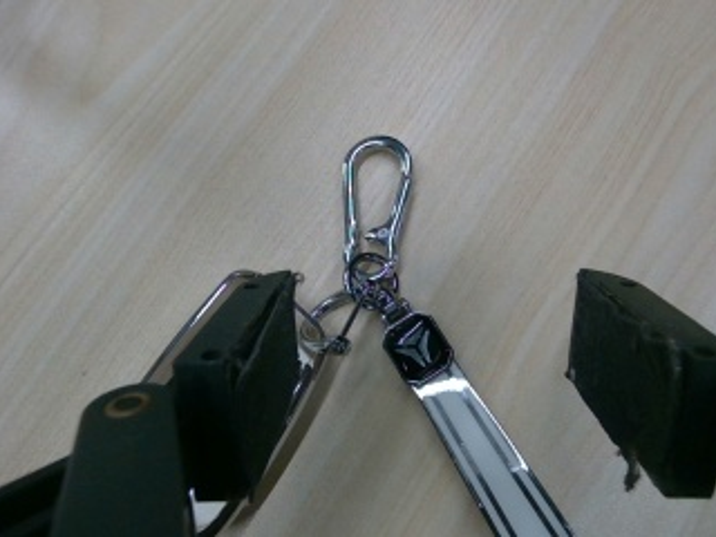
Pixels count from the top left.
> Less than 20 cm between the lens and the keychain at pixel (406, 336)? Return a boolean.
True
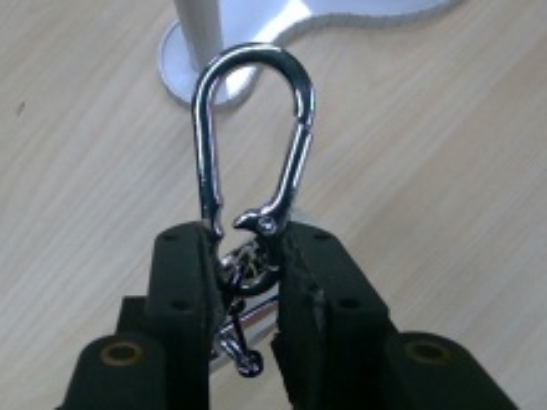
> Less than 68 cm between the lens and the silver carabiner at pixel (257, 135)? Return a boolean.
True
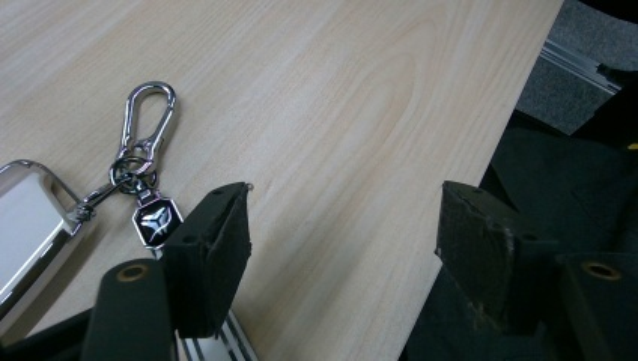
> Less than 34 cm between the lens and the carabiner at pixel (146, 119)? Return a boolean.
True
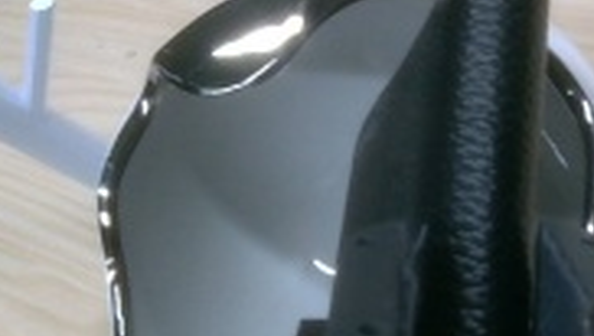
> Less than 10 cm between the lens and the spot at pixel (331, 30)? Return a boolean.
False
